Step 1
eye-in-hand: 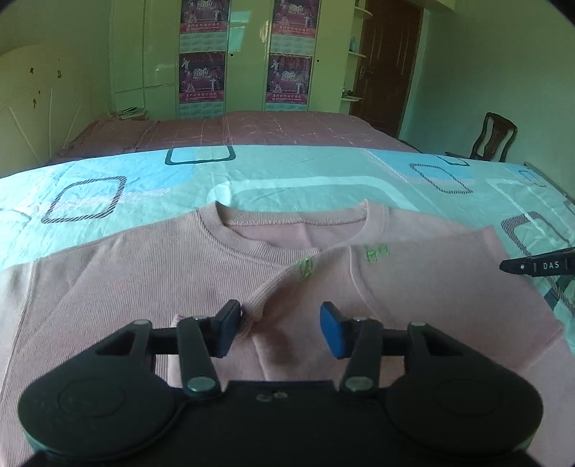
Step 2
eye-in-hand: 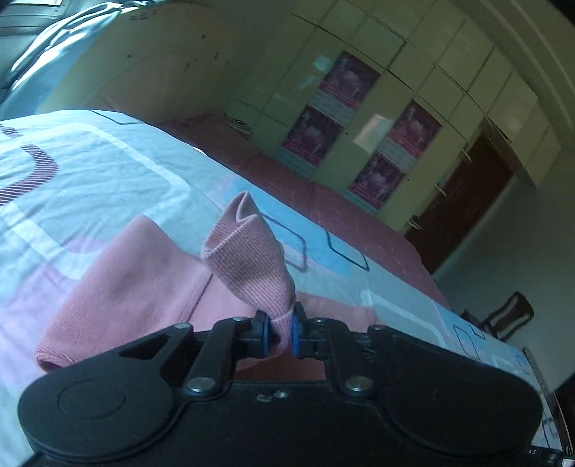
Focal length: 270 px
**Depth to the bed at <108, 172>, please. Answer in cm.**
30.1 cm

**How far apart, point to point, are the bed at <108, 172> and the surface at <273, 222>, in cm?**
29.4 cm

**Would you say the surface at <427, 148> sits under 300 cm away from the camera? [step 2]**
yes

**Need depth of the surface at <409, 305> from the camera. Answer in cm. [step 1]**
19.1 cm

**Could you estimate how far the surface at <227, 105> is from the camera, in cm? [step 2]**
208.2 cm

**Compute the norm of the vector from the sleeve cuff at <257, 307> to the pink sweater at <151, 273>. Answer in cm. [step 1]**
9.2 cm

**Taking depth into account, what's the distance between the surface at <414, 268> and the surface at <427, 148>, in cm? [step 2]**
139.0 cm

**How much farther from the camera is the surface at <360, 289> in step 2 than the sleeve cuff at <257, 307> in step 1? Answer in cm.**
30.9 cm

